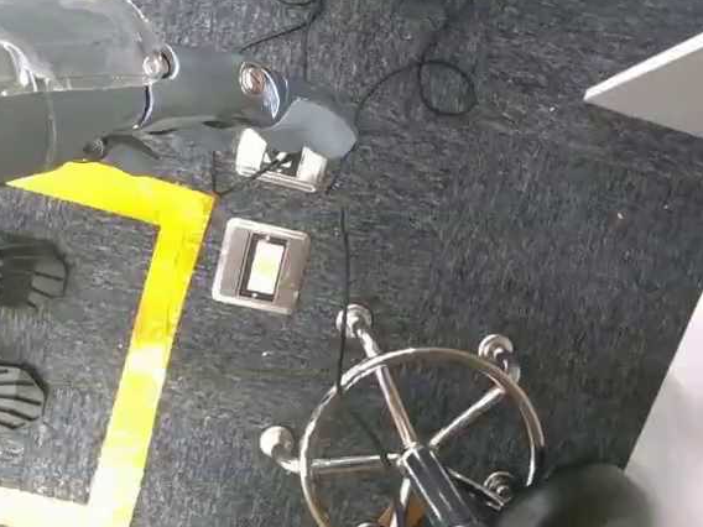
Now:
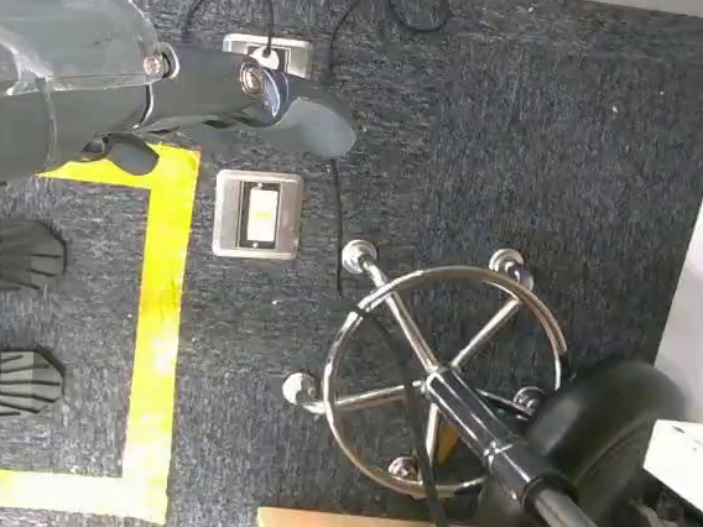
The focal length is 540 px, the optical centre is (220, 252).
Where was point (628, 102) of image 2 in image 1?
[633, 210]
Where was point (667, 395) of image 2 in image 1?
[636, 506]
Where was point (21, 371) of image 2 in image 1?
[5, 386]
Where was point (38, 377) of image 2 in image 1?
[21, 394]
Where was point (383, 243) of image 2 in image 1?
[379, 311]
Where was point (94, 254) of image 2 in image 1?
[95, 281]
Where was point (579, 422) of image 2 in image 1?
[548, 521]
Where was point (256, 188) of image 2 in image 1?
[263, 241]
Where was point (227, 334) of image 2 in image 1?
[213, 378]
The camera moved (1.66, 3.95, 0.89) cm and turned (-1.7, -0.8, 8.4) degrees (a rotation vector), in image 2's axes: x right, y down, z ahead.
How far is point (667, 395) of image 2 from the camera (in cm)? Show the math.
Match in image 1: (636, 506)
Lens distortion: too large to triangulate
Depth by eye ≈ 62.8 cm
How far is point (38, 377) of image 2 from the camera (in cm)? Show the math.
Match in image 1: (21, 394)
Lens distortion: small
Corrected for the turn = (21, 394) rotated by (1.7, 0.8, -8.4) degrees = (52, 403)
Disparity in y = 403 - 377 = 26 px
Pixels from centre = 403 - 252 = 151 px
Depth = (focal length * move down - pixels from centre * move ahead) / disparity = (540 * 3.95 - 151 * 0.89) / 26 = (2133 - 134.39) / 26 = 1998.61 / 26 = 76.9 cm
